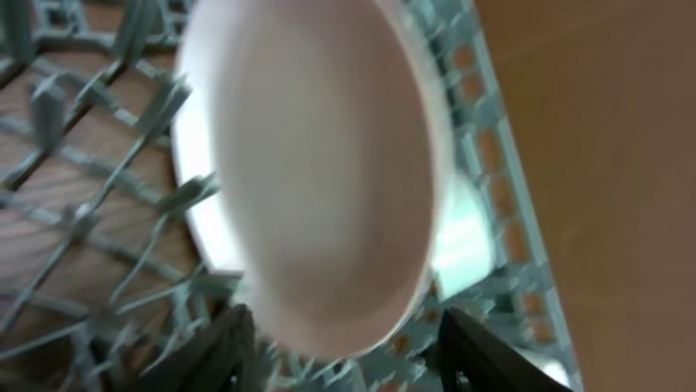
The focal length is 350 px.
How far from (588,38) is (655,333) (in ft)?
1.20

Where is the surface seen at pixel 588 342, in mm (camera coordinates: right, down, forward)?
(332, 200, 475)

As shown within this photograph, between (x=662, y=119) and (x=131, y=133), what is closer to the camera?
(x=131, y=133)

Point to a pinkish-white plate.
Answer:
(315, 163)

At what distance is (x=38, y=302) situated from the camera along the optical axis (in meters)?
0.17

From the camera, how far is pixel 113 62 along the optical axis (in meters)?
0.20

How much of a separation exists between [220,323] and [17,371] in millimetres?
153

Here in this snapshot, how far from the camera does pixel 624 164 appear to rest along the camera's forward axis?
0.42m

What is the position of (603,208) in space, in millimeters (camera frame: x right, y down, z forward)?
(331, 17, 448)

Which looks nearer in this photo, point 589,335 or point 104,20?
point 104,20

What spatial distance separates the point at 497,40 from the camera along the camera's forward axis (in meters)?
0.50

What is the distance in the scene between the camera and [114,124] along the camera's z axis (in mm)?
200

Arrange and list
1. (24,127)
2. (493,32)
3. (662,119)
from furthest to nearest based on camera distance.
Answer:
(493,32), (662,119), (24,127)

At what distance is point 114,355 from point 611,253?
534 millimetres

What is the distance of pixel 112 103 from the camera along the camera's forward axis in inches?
7.91

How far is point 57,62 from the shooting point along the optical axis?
0.601ft

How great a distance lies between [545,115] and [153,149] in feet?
1.55

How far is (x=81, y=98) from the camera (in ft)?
0.62
